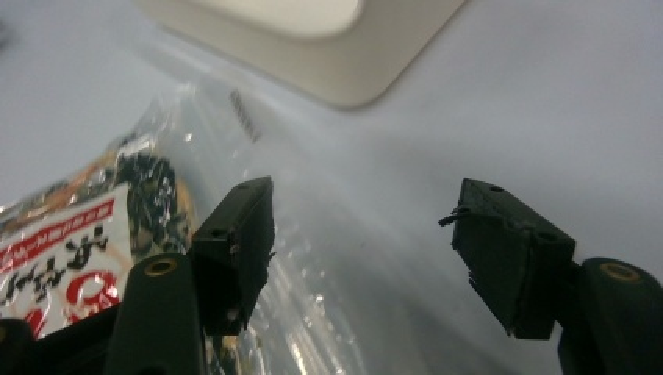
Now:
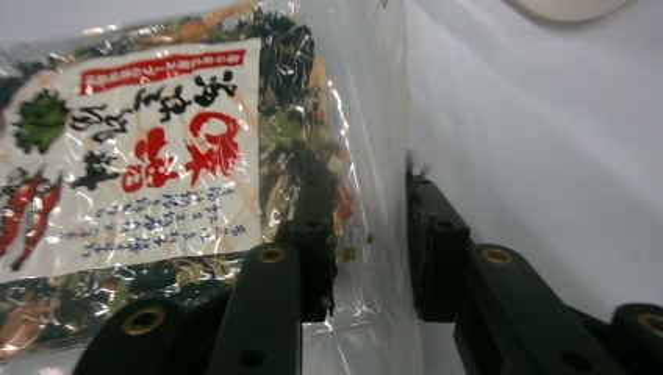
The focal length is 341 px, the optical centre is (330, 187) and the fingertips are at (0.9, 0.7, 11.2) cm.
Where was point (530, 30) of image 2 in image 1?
[333, 117]
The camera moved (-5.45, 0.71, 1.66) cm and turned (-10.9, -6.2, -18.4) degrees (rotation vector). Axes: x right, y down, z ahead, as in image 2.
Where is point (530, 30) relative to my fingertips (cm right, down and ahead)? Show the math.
In image 1: (333, 117)
Lens distortion: small
With the camera's turn undone = (333, 117) rotated by (10.9, 6.2, 18.4) degrees = (405, 57)
Parallax in x = 405 − 530 = -125 px
Pixels from centre = 405 − 330 = 75 px
Depth = (focal length × move right − pixels from centre × move ahead) / parallax = (341 × (-5.45) − 75 × 1.66) / (-125) = (-1858.45 − 124.5) / (-125) = -1982.95 / (-125) = 15.9 cm
Right of the camera = (x − centre x) × depth / focal length = (530 − 330) × 15.9 / 341 = 9.3 cm
Down from the camera = (y − centre y) × depth / focal length = (30 − 187) × 15.9 / 341 = -7.3 cm
From the fingertips = (right, down, depth) − fingertips = (9.3, -7.3, 15.9) − (0.9, 0.7, 11.2) = (8.4, -8.0, 4.7) cm
Would the fingertips close on that exact spot? no
